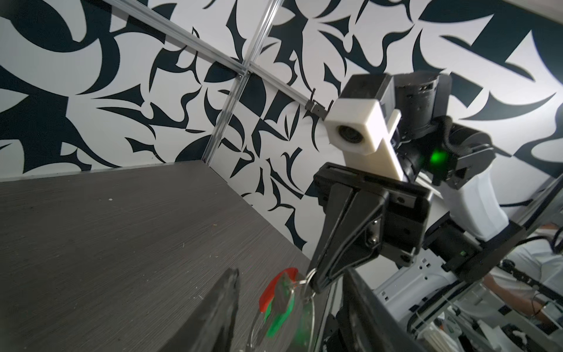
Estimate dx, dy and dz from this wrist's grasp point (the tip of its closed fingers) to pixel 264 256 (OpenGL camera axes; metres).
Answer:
(-0.075, -0.212, -0.532)

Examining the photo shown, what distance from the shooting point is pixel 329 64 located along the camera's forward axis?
2.325 ft

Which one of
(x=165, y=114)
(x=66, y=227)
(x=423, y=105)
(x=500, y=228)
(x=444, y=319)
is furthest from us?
(x=444, y=319)

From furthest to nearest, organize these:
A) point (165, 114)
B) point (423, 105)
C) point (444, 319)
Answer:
point (444, 319)
point (165, 114)
point (423, 105)

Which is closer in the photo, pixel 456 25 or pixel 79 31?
pixel 79 31

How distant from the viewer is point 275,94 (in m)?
0.795

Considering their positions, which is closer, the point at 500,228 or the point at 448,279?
the point at 500,228

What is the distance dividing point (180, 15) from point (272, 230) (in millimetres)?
689

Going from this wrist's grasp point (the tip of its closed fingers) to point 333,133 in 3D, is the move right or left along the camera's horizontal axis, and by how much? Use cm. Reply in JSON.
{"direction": "right", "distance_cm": 3.3}

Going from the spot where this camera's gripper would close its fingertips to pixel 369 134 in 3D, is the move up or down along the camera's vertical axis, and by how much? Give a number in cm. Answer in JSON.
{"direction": "up", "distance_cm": 7.1}

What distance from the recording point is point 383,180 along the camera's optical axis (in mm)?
172

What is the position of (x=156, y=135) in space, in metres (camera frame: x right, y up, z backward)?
(-0.455, 0.104, -0.674)

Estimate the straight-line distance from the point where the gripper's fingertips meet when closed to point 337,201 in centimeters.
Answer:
8.8

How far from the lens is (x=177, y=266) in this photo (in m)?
0.454

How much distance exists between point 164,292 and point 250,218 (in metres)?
0.370

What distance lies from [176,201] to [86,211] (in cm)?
20.2

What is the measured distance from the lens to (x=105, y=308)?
0.333 meters

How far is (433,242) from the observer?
39.7cm

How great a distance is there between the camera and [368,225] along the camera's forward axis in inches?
6.11

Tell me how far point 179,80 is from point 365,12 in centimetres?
64.7

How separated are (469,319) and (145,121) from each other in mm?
1622

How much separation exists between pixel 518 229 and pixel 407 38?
1.833 feet

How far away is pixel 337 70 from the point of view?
0.700 metres

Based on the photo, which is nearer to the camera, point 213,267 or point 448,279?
point 448,279

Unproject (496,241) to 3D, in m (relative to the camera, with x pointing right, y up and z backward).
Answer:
(0.351, -0.116, -0.332)

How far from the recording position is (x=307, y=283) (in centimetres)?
14.1

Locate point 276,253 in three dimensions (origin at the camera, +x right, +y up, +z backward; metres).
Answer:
(-0.042, -0.270, -0.668)
